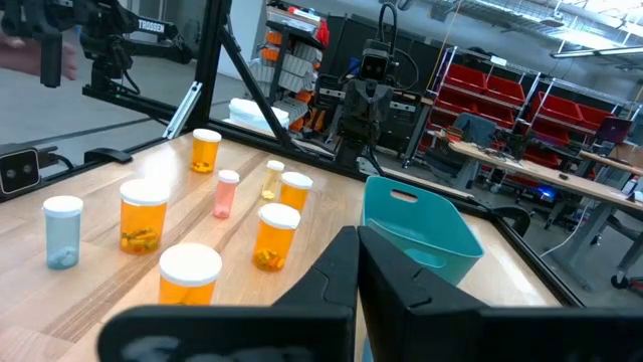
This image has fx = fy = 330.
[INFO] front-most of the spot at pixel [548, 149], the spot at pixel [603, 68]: the spot at pixel [548, 149]
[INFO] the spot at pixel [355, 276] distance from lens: 70 mm
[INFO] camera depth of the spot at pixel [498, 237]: 672 mm
